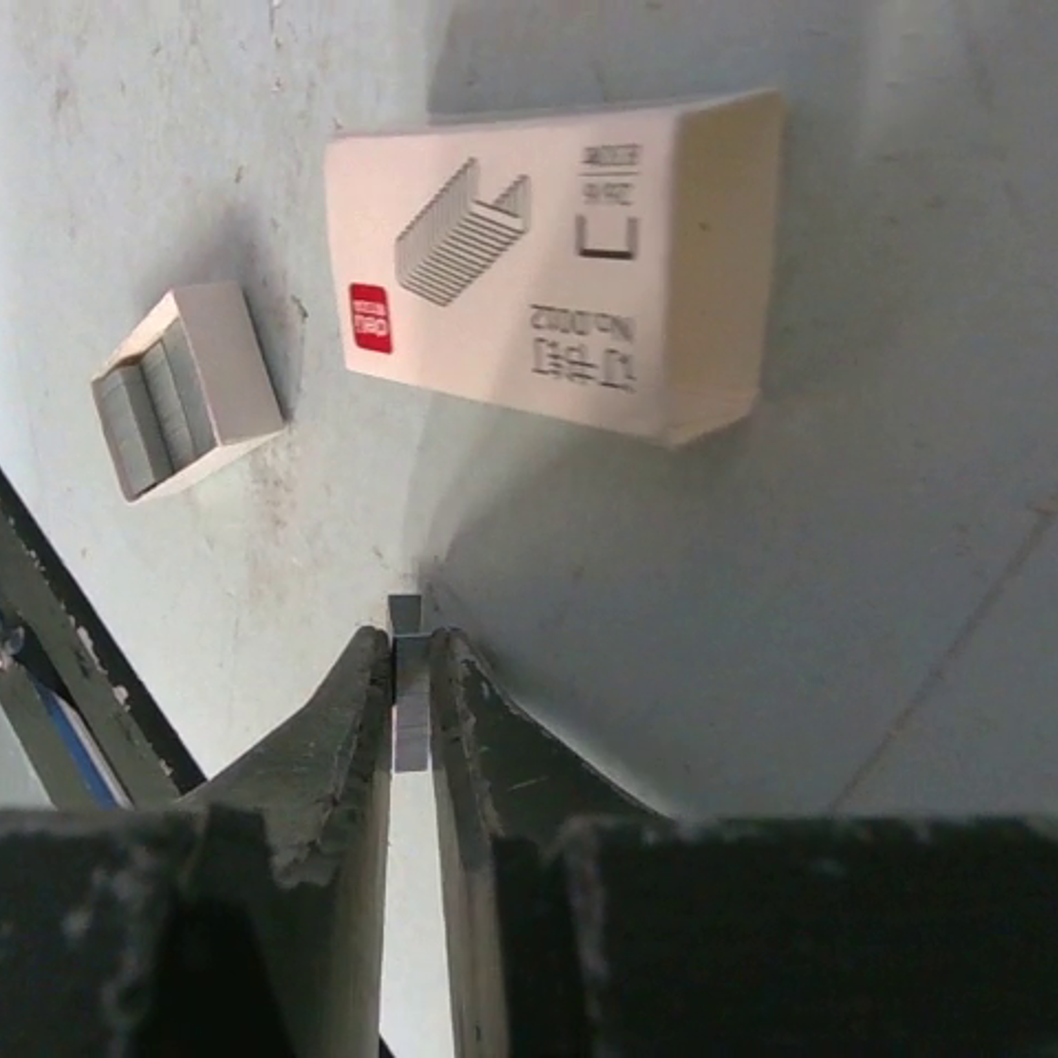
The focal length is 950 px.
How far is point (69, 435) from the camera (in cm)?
27.5
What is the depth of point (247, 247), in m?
0.171
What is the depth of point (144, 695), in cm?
28.7
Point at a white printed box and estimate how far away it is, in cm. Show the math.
Position in the image: (554, 236)
Edge pixels: (550, 115), (582, 422)
Size in the image = √((582 − 550)² + (422 − 115)²) = 309 px
Actual size ≈ 2.9 cm
Distance from the camera = focal length × actual size / size in the image = 950 × 2.9 / 309 = 8.9 cm
